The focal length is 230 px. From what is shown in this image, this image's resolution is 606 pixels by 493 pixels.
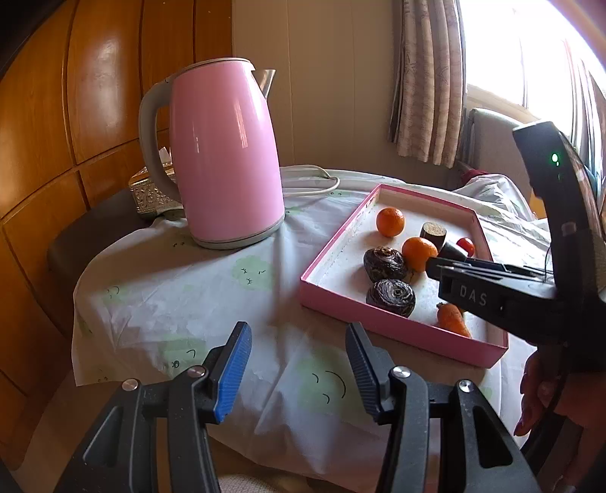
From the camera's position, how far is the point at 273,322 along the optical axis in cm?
19.4

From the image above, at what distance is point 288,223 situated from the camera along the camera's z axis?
33.6cm

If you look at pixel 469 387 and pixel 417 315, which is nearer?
pixel 469 387

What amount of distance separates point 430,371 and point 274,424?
0.12 meters

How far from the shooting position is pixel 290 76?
108.6 centimetres

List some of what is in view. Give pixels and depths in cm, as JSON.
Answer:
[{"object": "pink electric kettle", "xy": [224, 159], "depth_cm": 23.0}, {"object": "pink-rimmed tray", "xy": [333, 243], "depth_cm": 24.3}, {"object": "silver tissue box", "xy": [150, 195], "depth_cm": 36.5}]

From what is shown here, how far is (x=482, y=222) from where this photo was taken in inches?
13.96

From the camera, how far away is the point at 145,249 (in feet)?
0.99

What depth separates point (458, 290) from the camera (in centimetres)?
10.0

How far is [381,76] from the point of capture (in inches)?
35.48

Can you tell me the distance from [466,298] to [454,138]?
117.1cm

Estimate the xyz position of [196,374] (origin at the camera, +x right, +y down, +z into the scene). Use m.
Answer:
(-0.037, 0.040, 0.073)

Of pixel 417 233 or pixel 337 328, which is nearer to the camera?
pixel 337 328

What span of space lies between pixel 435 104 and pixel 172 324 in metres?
1.25

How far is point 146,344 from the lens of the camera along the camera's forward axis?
17.6 cm

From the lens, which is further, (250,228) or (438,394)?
(250,228)

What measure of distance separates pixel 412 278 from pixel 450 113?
1085mm

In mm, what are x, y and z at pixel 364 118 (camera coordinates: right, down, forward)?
(378, -829, 1087)
